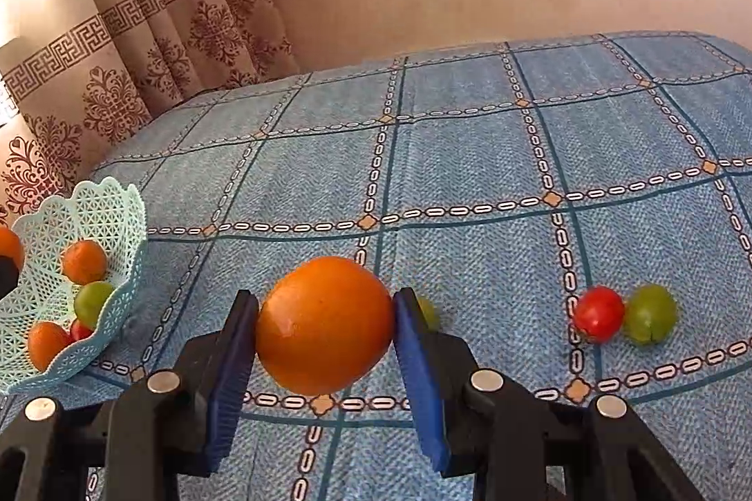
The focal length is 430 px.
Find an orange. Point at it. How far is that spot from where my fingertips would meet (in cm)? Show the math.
Where the fingertips would meet: at (329, 308), depth ≈ 12.9 cm
Orange: at (327, 317), depth ≈ 10.2 cm
Ahead = object depth - fingertip depth = 10.2 - 12.9 = -2.7 cm
Right of the fingertips ≈ -0.1 cm
Down from the fingertips ≈ -0.5 cm
Straight-line distance = √(ahead² + right² + down²) = √((-2.7)² + (-0.1)² + (-0.5)²) = 2.7 cm
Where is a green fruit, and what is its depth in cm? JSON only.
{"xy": [649, 311], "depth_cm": 14.6}
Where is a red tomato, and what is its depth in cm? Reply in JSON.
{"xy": [599, 311], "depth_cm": 16.2}
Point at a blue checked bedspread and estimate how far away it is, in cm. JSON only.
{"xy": [500, 180], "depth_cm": 27.4}
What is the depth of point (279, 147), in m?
0.386
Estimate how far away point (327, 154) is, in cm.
35.9
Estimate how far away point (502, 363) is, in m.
0.181
